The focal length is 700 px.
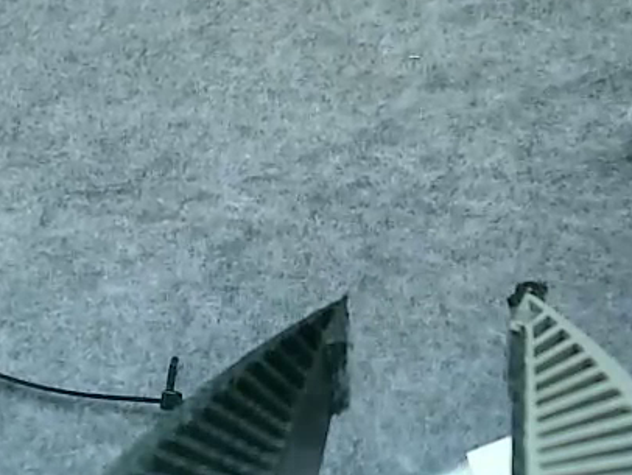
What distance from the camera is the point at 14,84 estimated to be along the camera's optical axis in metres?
0.24

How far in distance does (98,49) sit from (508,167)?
5.42 inches

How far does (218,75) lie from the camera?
0.714 feet

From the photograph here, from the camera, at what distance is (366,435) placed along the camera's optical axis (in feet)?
0.58

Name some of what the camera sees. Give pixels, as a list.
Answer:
- black cable tie (170, 399)

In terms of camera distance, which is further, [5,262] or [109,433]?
[5,262]

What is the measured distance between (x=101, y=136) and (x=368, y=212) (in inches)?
3.53

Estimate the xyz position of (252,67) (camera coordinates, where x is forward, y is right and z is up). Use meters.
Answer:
(0.215, -0.019, 0.052)

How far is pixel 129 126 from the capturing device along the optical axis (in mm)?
221

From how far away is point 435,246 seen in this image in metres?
0.18

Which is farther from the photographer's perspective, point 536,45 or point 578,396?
point 536,45

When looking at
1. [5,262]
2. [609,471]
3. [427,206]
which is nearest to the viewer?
[609,471]

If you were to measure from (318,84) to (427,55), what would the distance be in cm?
3.3

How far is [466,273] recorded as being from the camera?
0.590 ft

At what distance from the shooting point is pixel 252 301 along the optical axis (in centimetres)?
19.4

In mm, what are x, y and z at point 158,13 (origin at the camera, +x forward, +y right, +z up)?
(231, -51, 73)

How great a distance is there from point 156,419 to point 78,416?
23mm

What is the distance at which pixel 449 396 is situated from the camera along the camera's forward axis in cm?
17.3
